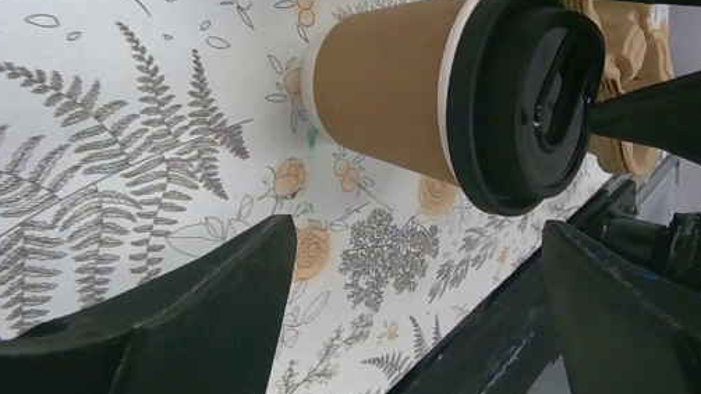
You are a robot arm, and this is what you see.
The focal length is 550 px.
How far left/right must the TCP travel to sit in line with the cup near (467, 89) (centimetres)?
Right 1.6 centimetres.

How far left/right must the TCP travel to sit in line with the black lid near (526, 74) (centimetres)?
Right 3.5 centimetres.

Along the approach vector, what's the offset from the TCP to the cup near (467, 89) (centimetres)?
5.0 centimetres.

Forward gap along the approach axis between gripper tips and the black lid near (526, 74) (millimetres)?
55 millimetres.

